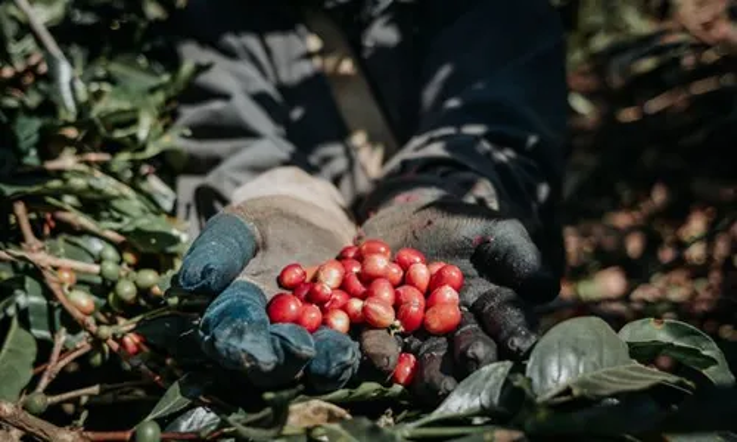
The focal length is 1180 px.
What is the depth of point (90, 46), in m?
0.774
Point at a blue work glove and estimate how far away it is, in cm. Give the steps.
Pixel: (252, 274)
Endpoints: (270, 171), (273, 386)
Span in the image = sqrt((273 - 270)**2 + (386 - 171)**2) = 215 px
Real span ~ 10.3 cm
Depth = focal length * real span / span in the image = 1180 * 10.3 / 215 = 56.5 cm
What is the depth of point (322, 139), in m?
0.847
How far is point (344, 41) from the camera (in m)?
0.858
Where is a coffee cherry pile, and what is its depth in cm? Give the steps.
Pixel: (372, 293)
Endpoints: (274, 295), (457, 296)
Span in the image = sqrt((457 - 274)**2 + (296 - 295)**2) = 183 px
Real span ~ 9.1 cm
Depth = focal length * real span / span in the image = 1180 * 9.1 / 183 = 58.7 cm
